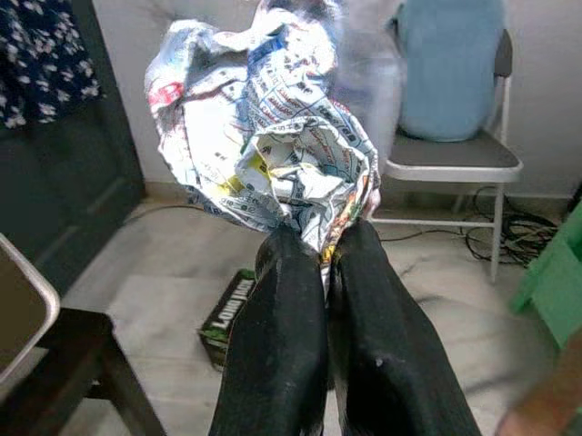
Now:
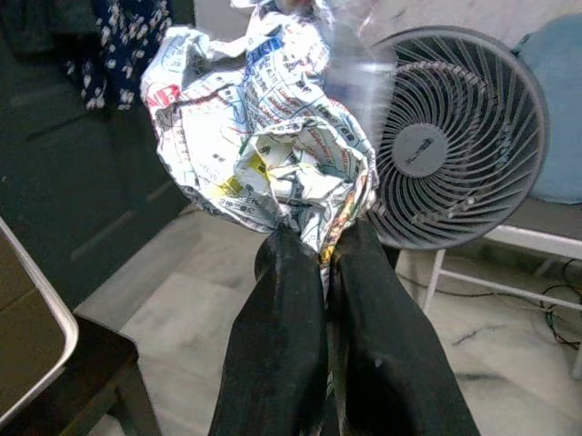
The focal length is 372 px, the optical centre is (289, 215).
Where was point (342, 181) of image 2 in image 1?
moved
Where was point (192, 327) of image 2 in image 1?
[158, 319]
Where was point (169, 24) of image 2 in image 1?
[77, 36]
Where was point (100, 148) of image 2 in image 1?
[29, 166]
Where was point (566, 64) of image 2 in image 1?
[435, 26]
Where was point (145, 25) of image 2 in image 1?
[51, 39]
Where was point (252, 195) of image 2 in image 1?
moved
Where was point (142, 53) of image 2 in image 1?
[53, 67]
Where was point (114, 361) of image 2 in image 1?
[92, 332]
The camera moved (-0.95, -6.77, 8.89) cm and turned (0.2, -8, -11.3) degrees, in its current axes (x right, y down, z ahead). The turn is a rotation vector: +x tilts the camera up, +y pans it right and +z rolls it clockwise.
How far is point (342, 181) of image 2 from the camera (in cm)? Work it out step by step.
Match in image 1: it moved, so can't triangulate
Depth by eye: about 8.7 cm
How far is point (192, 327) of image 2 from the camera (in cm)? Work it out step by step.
Match in image 1: (158, 319)
Lens distortion: small
With the camera's turn undone = (158, 319) rotated by (-0.2, 8, 11.3) degrees = (197, 294)
Shift in y = 294 - 327 = -33 px
Pixels from centre = 294 - 215 = 79 px
Depth = (focal length * move down - pixels from centre * move ahead) / shift = (372 * (-6.77) - 79 * 8.89) / (-33) = (-2518.44 - 702.31) / (-33) = -3220.75 / (-33) = 97.6 cm
